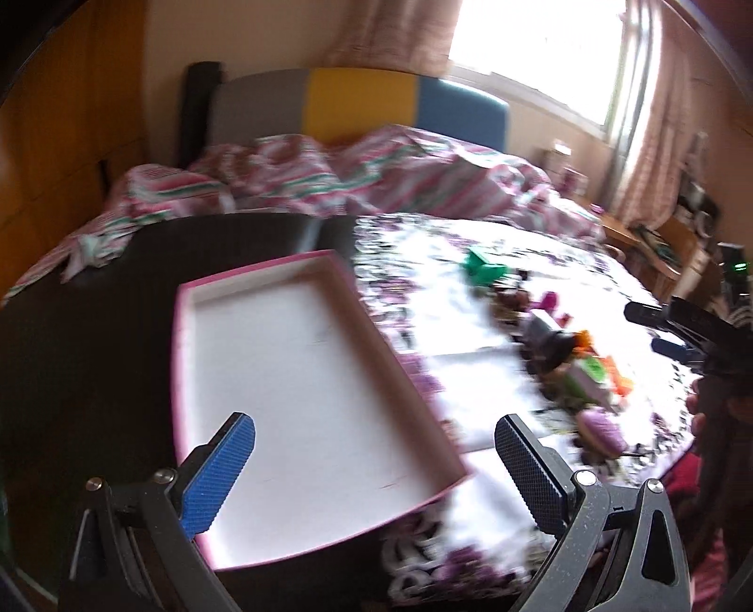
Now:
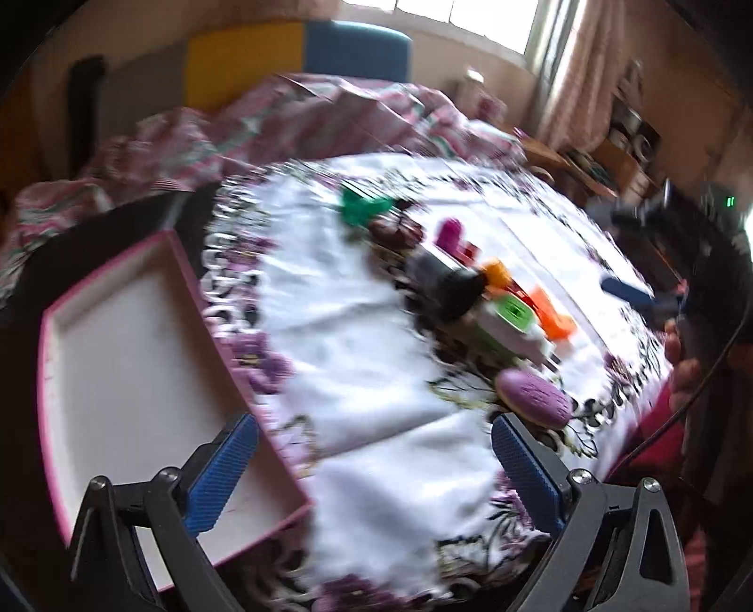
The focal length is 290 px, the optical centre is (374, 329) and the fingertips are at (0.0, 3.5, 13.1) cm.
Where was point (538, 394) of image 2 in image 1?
[606, 428]
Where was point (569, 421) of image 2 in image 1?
[621, 456]
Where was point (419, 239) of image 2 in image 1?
[528, 304]
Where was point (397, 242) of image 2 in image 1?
[514, 305]
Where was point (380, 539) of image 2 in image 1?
[496, 518]
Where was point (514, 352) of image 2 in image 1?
[592, 398]
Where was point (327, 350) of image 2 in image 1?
[465, 376]
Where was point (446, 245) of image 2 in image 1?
[548, 312]
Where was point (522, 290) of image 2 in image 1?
[599, 355]
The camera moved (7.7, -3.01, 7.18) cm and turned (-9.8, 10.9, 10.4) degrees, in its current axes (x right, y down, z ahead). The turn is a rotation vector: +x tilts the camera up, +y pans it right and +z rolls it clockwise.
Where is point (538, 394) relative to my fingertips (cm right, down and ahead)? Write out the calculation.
Match in image 1: (606, 428)
Lens distortion: too large to triangulate
Depth by eye ≈ 19.3 cm
Right of the camera ≈ 12.6 cm
Down from the camera ≈ 5.0 cm
Offset = (right, down, depth) − fingertips = (12.6, 5.0, 19.3) − (0.0, 3.5, 13.1) = (12.6, 1.5, 6.2) cm
Would closing now pinch that exact spot? no
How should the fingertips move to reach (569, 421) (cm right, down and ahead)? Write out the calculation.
Match in image 1: (621, 456)
Lens distortion: too large to triangulate
Depth by eye ≈ 19.1 cm
Right of the camera ≈ 16.2 cm
Down from the camera ≈ 7.6 cm
Offset = (right, down, depth) − fingertips = (16.2, 7.6, 19.1) − (0.0, 3.5, 13.1) = (16.2, 4.1, 6.0) cm
Would closing now pinch that exact spot? no
